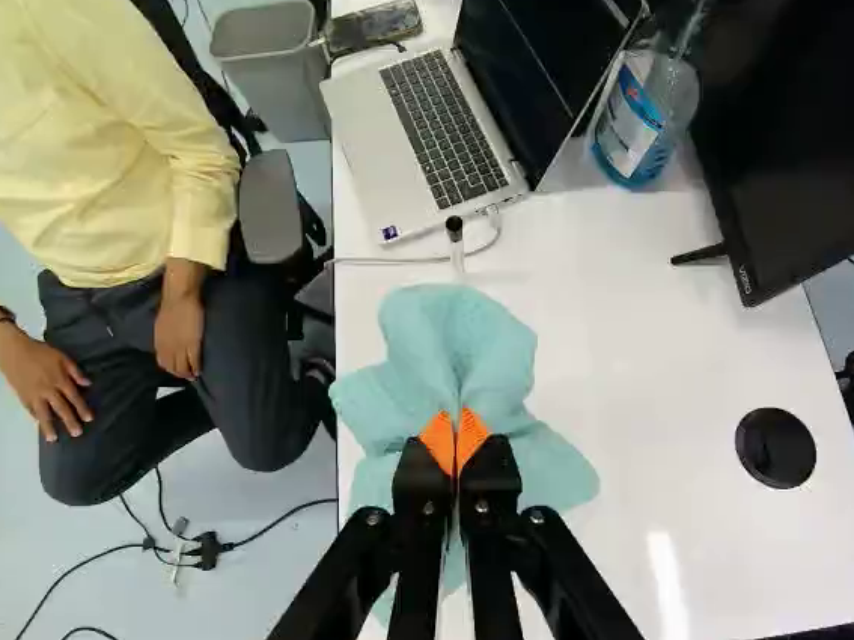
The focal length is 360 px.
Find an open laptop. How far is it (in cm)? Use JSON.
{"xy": [448, 136], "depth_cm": 51.9}
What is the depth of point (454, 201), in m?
0.493
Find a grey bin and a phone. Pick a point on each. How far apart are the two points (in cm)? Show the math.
Grey bin: pixel (273, 77), depth ≈ 122.1 cm
Phone: pixel (375, 24), depth ≈ 58.3 cm
Gap in the image plane ≈ 64.3 cm
Depth gap = 122.1 − 58.3 = 63.8 cm
Total distance = √(gap in the image plane² + depth gap²) = √(64.3² + 63.8²) = 90.6 cm
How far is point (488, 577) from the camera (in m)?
0.103
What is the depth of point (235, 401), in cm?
65.2
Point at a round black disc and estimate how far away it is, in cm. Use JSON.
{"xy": [776, 446], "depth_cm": 40.3}
